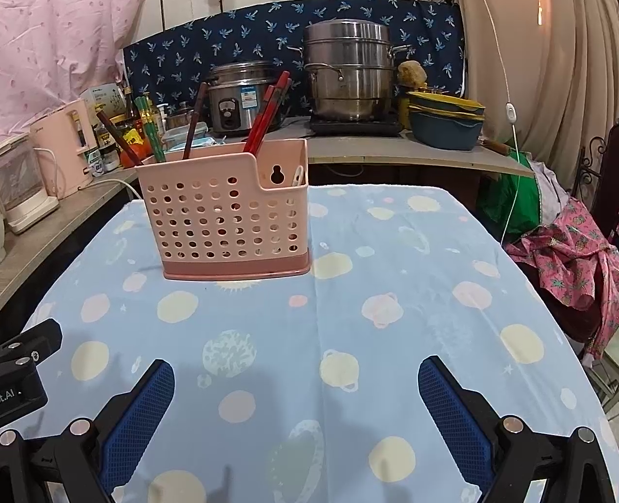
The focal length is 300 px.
How far do you reckon the steel pot near (349, 72) is from the spot at pixel (292, 77)? Tell me briefly.
=> Roughly 0.435 metres in a straight line.
How far is the steel pot near (349, 72) beyond the spot at pixel (125, 343) as seen from the camera? Tell me briefly.
=> Roughly 0.489 metres.
how far the rice cooker near (242, 96) from the spot at pixel (195, 454)
Tell me briefly.
=> Approximately 0.959 metres.
Guess how far the rice cooker near (242, 96) is from the lens. Tell me briefly.
=> Estimated at 0.868 metres.
Which sits further from the lens, the spot at pixel (281, 180) or the spot at pixel (292, 77)? Answer in a sentence.
=> The spot at pixel (292, 77) is the more distant one.
Which one is more distant from the lens: the spot at pixel (475, 136) or the spot at pixel (195, 454)? Answer in a sentence.
=> The spot at pixel (475, 136), it's more distant.
What distance is the spot at pixel (400, 172) from the camera at? Tell me briefly.
=> 0.797 metres from the camera.
I'm checking: the spot at pixel (299, 83) further than 1.6 metres from the camera? Yes or no?
=> no
